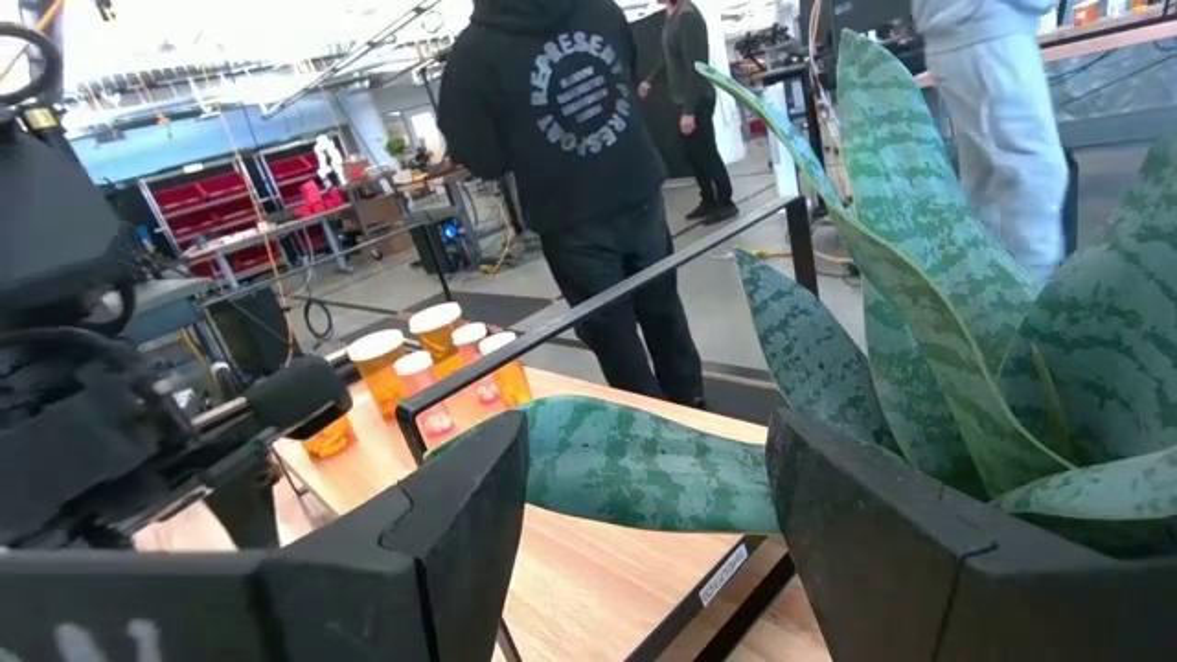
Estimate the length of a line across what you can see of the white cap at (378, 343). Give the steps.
Physical size ≈ 4.4 cm
Endpoints: (349, 354), (401, 336)
Size in the image = sqrt((401 - 349)^2 + (354 - 336)^2) = 55 px
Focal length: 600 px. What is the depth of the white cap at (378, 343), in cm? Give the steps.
Depth = focal length * physical size / size in the image = 600 * 4.4 / 55 = 48.0 cm
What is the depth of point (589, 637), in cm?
23.7
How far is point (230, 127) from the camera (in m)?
4.518
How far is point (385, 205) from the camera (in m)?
4.782
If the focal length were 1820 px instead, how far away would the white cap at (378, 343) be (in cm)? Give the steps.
Depth = focal length * physical size / size in the image = 1820 * 4.4 / 55 = 145.6 cm
